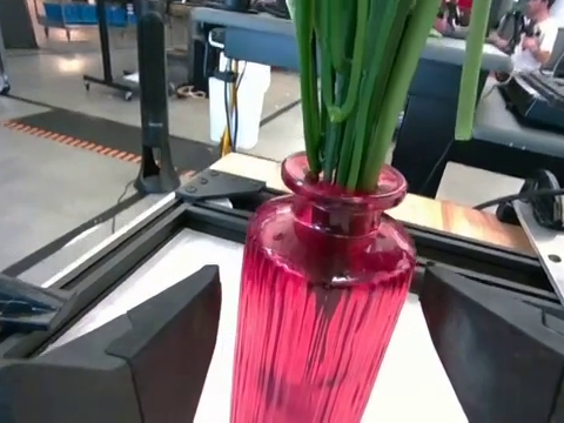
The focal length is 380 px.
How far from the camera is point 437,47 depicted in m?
0.472

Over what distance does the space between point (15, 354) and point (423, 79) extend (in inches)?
19.71

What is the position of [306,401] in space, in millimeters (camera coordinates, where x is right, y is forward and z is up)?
(7, 107, -54)

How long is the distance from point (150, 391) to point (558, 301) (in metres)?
0.285

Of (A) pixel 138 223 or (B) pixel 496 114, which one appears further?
(B) pixel 496 114

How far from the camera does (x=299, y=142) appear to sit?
2.955 metres

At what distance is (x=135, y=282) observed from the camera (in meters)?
0.247

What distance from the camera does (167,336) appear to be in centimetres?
7.0

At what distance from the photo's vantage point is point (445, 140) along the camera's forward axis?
0.511 metres

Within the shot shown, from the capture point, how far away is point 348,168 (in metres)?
0.091

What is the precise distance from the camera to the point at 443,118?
0.506m

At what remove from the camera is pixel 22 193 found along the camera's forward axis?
1.924 metres

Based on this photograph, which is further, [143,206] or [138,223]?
[143,206]

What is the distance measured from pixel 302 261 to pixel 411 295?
0.656 feet

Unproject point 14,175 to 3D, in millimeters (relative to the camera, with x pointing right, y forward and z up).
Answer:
(-1445, 2067, 194)

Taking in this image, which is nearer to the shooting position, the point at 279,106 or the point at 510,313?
the point at 510,313

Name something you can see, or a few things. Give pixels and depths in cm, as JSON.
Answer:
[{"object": "red vase", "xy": [323, 299], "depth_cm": 9.3}]

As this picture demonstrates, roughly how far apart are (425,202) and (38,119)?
10.314 ft
